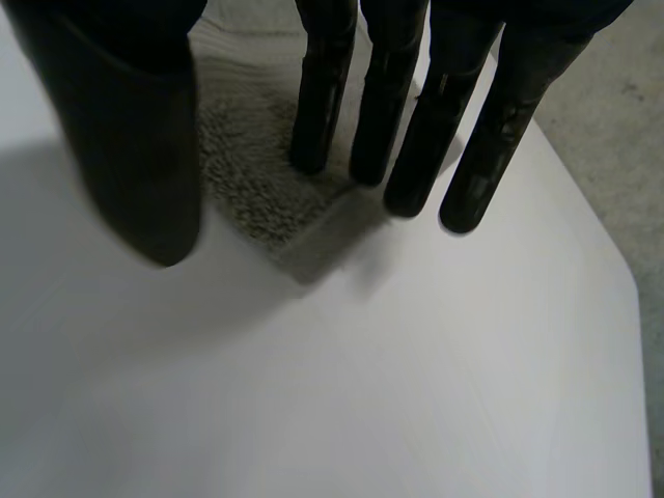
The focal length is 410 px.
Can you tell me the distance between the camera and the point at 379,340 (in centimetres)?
18.2

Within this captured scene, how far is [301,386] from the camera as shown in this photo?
150 mm

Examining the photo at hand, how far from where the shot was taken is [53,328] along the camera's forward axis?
11.0 centimetres

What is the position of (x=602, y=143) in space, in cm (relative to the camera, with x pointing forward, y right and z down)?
(54.0, 36.5, -13.6)

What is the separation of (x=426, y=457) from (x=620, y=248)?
554 millimetres

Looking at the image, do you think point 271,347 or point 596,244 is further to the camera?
point 596,244

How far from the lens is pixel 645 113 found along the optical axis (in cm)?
50.3

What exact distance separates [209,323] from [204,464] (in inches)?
1.67

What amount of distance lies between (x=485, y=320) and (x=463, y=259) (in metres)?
0.04

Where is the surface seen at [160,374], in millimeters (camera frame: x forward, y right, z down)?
(122, -50, 39)

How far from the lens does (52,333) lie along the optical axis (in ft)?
0.36

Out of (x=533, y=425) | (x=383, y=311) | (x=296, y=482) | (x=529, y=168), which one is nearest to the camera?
(x=296, y=482)

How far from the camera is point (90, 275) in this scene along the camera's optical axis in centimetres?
11.9

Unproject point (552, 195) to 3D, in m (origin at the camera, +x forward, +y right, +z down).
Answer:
(0.458, 0.253, -0.056)

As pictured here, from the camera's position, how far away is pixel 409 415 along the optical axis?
0.18 metres

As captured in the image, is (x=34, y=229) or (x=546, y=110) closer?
(x=34, y=229)

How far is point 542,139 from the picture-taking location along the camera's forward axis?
1.791ft

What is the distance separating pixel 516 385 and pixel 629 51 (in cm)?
47.4

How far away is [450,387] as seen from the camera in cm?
20.3

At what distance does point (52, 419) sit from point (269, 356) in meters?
0.07

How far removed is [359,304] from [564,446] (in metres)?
0.18

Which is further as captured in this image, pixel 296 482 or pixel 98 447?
pixel 296 482

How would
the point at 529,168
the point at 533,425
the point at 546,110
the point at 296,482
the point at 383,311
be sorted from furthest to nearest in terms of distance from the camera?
1. the point at 546,110
2. the point at 529,168
3. the point at 533,425
4. the point at 383,311
5. the point at 296,482
